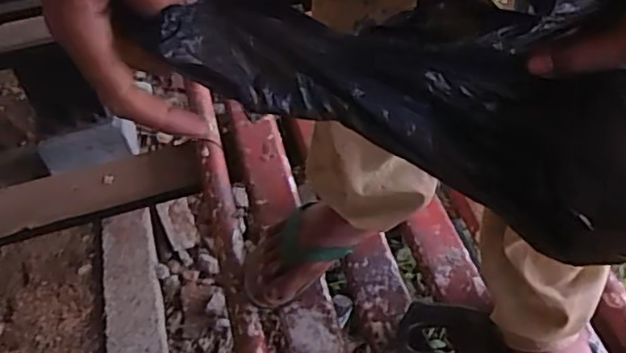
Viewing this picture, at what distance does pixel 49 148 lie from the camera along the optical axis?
2.176 m

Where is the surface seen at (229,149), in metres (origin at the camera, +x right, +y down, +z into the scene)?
(-0.143, -0.047, 1.054)

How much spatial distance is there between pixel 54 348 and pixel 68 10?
1.884 meters

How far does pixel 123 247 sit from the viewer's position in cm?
215.1

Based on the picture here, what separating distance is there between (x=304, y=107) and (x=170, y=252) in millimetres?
1867

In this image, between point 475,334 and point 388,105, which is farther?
point 475,334

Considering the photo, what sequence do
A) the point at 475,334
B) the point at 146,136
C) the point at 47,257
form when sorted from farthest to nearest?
the point at 146,136, the point at 47,257, the point at 475,334

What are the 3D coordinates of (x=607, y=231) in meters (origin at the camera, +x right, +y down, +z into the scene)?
(0.165, 0.031, 0.339)

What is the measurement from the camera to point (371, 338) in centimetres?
78.5

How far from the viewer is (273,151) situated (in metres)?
1.011

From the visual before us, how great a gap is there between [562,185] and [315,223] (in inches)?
20.26

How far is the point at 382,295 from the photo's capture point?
0.820 m

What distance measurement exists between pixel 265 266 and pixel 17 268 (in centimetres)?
162.4

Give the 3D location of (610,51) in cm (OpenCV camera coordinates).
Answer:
(17.5, -7.3, 34.6)

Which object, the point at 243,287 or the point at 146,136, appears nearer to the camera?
the point at 243,287

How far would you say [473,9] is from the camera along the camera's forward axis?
0.368 metres

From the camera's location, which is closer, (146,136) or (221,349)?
(221,349)

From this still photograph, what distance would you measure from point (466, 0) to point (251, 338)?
0.565 m

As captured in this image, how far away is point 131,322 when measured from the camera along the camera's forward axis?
6.394ft

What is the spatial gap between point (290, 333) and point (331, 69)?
50.2 centimetres

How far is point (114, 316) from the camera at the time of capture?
1958 mm

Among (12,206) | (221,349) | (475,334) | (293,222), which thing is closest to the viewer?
(475,334)

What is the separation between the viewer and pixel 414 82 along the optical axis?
384 millimetres
